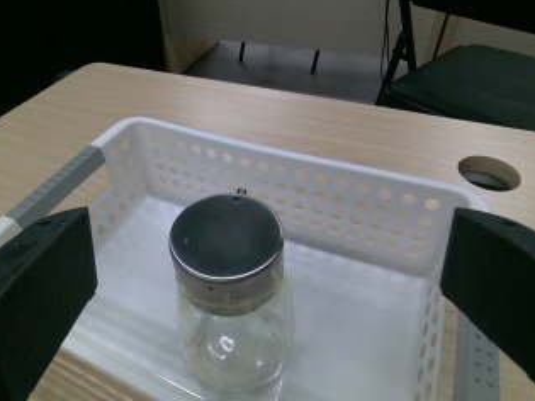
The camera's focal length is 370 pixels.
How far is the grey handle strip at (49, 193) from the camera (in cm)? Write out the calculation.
Actual size ≈ 7.7 cm
Edges: (17, 221), (100, 151)
Apparent size = √((100 − 17)² + (221 − 151)²) = 109 px
Depth = focal length × actual size ÷ apparent size = 370 × 7.7 ÷ 109 = 26.1 cm
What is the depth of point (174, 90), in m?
0.49
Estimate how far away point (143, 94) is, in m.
0.49
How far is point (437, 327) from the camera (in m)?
0.20
